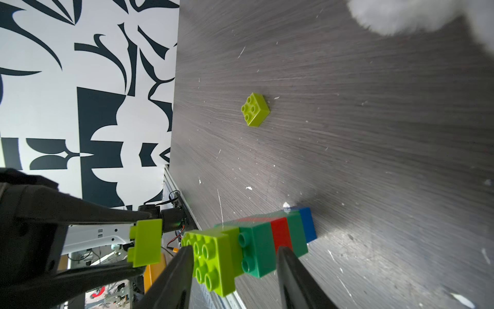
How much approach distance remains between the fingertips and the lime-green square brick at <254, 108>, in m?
0.177 m
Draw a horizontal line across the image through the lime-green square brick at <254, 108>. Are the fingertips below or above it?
below
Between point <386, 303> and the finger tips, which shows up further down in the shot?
point <386, 303>
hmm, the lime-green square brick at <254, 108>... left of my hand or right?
right
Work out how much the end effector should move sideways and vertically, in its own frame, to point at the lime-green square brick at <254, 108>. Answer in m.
right 0.021 m and up 0.035 m
